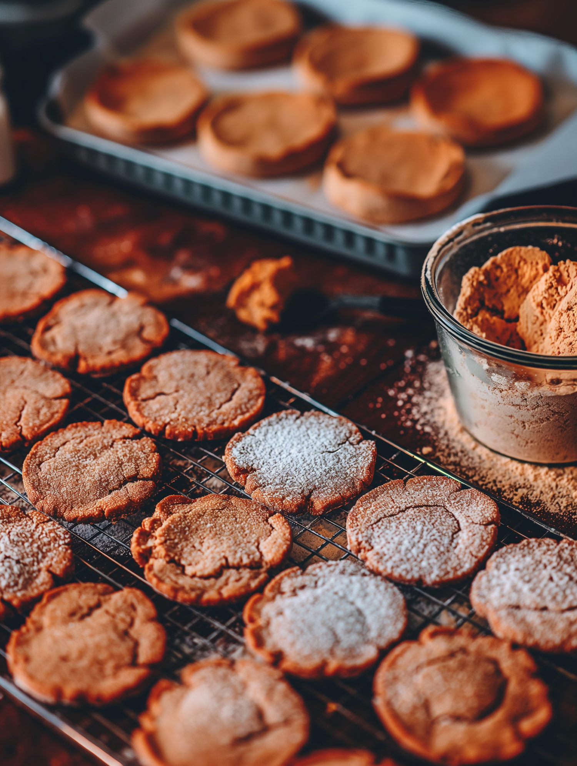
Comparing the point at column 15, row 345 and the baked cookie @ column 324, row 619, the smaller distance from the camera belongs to the baked cookie @ column 324, row 619.
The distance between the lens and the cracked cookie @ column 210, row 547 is 50.8 cm.
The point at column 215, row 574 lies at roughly 49.7 cm from the camera.
